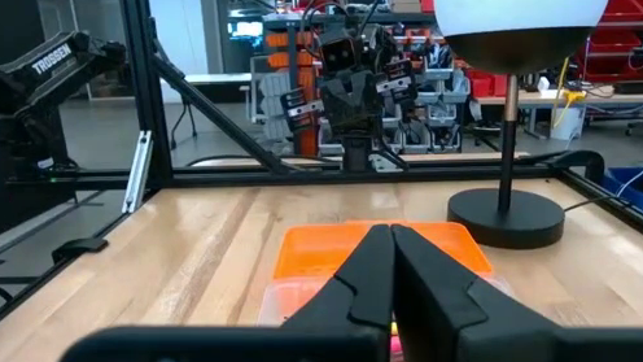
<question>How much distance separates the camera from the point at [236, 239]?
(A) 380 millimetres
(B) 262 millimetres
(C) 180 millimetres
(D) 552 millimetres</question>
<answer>(D) 552 millimetres</answer>
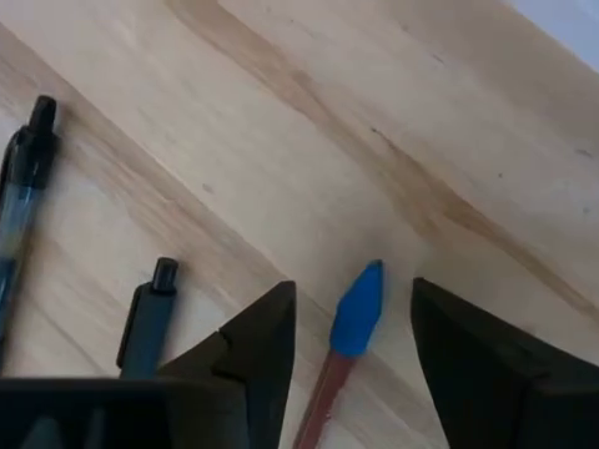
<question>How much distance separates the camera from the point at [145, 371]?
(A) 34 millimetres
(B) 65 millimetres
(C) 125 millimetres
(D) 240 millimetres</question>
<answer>(C) 125 millimetres</answer>
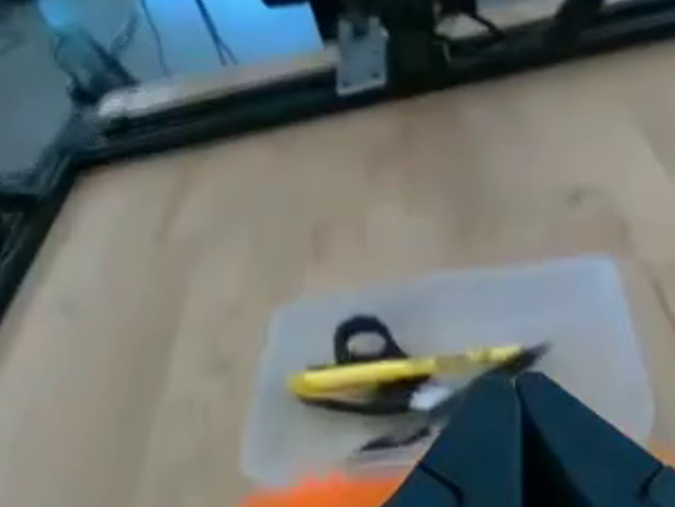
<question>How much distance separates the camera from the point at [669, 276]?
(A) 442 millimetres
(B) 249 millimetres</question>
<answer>(A) 442 millimetres</answer>
